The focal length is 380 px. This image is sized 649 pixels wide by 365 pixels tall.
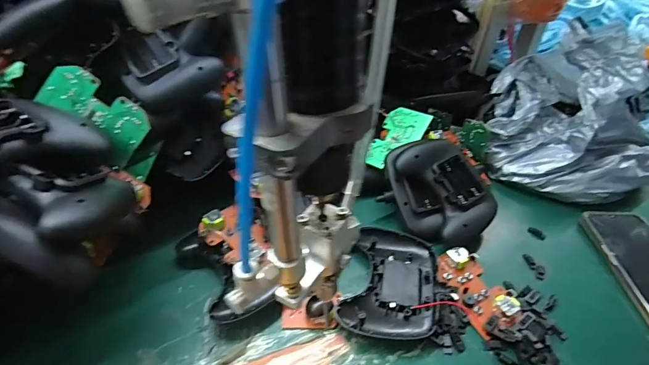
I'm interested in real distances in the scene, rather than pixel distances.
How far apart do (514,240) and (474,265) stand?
0.075m

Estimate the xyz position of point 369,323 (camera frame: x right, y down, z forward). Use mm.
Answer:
(42, 130, 346)

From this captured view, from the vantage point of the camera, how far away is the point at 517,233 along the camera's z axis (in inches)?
17.70

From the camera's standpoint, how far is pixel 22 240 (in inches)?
9.12

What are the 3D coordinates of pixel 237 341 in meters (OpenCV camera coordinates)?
(-0.076, 0.139, 0.329)

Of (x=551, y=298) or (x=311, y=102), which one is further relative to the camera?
(x=551, y=298)

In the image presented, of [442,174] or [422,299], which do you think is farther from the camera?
[442,174]

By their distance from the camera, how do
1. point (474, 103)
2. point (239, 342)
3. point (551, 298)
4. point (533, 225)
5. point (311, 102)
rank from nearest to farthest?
point (311, 102), point (239, 342), point (551, 298), point (533, 225), point (474, 103)

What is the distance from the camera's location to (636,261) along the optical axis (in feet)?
1.328

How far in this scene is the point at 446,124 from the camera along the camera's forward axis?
0.519 metres

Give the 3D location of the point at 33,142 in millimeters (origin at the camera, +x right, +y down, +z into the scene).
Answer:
(-203, -28, 263)

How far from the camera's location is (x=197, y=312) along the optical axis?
350mm

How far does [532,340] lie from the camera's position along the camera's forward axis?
1.104 ft

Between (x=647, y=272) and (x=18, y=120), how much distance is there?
0.588 metres

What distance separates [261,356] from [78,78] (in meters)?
0.280

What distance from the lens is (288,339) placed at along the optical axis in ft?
1.096

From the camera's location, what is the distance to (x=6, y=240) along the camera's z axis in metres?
0.228

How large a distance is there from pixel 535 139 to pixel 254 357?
436 millimetres

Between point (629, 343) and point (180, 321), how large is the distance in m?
0.420

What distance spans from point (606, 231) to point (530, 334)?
18.3 cm

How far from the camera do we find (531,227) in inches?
17.80

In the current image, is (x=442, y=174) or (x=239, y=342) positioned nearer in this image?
(x=239, y=342)

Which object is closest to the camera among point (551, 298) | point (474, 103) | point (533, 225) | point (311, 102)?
point (311, 102)
